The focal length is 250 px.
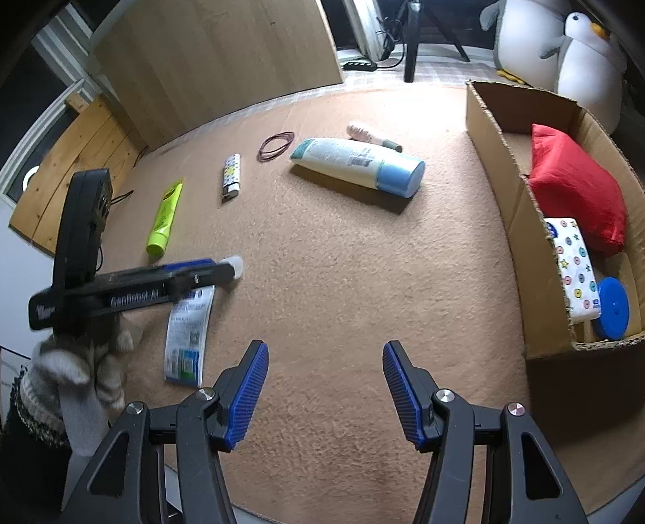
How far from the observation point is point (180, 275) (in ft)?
0.51

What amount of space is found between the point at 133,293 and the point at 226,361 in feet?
0.34

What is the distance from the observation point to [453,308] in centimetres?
15.9

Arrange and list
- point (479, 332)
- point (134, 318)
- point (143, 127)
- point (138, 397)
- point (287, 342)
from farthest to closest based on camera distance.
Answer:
point (143, 127), point (134, 318), point (138, 397), point (287, 342), point (479, 332)

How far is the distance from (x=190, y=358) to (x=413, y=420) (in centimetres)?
20.7

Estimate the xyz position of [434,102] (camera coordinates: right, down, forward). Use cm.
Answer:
(15.1, -22.0, 26.9)

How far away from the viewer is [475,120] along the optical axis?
189 mm

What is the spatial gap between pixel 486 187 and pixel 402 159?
85 mm

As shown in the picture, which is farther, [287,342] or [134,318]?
[134,318]

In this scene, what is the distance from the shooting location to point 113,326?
0.14 metres

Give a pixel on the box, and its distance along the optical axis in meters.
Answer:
(503, 160), 0.144 meters

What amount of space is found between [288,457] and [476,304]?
6.99 inches

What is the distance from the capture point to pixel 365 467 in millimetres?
127

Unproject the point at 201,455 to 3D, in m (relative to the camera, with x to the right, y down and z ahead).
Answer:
(-0.032, 0.049, 0.045)

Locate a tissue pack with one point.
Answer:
(575, 266)

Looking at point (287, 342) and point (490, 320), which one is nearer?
point (490, 320)

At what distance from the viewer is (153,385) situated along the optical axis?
0.21 meters

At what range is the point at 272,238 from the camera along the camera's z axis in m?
0.24

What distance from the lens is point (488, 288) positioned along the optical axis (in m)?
0.15

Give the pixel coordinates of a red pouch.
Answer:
(577, 193)

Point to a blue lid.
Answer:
[614,307]
